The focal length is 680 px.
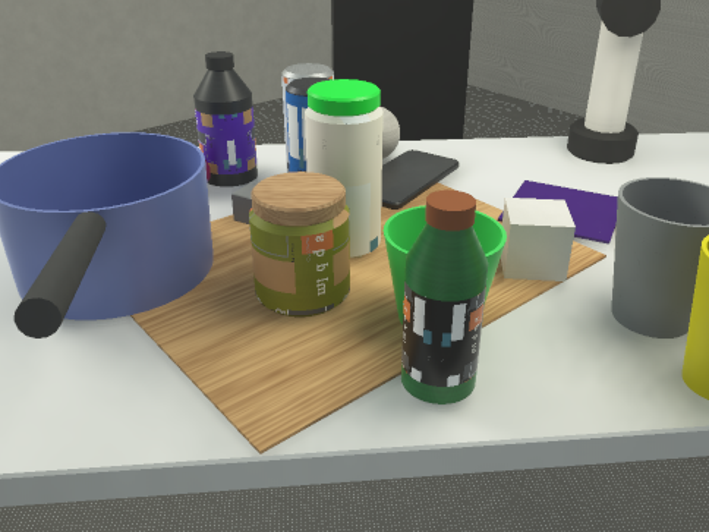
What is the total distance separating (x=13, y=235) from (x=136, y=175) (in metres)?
0.159

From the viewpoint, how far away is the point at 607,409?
0.451 m

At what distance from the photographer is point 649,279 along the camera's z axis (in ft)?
1.614

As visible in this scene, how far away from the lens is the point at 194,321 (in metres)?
0.534

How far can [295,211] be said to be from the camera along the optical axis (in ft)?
1.604

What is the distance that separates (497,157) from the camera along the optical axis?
841 mm

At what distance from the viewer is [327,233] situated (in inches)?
19.79

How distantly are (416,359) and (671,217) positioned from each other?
25.2 centimetres

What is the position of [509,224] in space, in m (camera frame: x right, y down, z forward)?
(0.131, -0.035, 0.572)

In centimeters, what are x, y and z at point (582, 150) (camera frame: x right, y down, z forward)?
(28.1, -14.3, 82.6)

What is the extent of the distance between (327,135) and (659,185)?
0.268 meters

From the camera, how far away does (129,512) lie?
1542 millimetres

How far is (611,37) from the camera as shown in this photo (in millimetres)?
765

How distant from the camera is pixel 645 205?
534mm

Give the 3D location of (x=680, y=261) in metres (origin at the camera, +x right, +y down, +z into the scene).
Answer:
(0.229, -0.003, 0.473)
